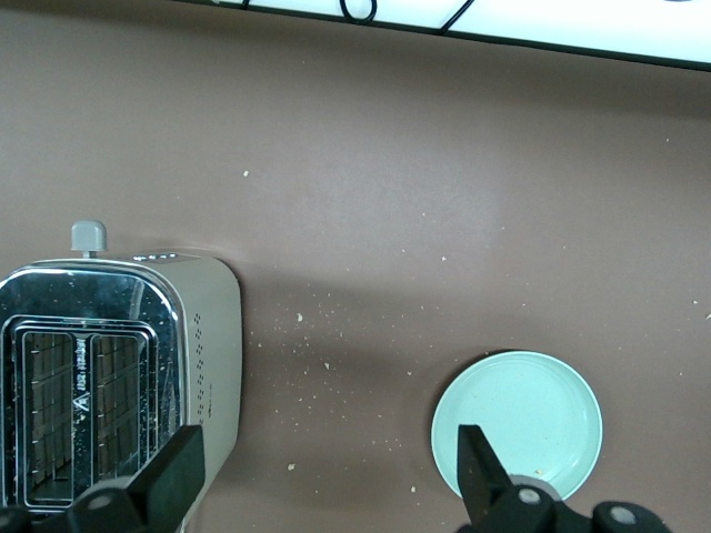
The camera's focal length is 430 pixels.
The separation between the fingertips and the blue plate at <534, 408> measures 42.3 cm.
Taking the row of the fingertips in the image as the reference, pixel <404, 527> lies below it.
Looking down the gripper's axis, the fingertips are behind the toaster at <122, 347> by 20.3 cm.
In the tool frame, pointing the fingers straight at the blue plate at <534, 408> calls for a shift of 21.9 cm right and 13.1 cm down.
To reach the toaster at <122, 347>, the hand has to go left.
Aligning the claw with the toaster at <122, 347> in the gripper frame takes 19.4 cm left and 2.1 cm down.
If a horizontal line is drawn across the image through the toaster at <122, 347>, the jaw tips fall below it.
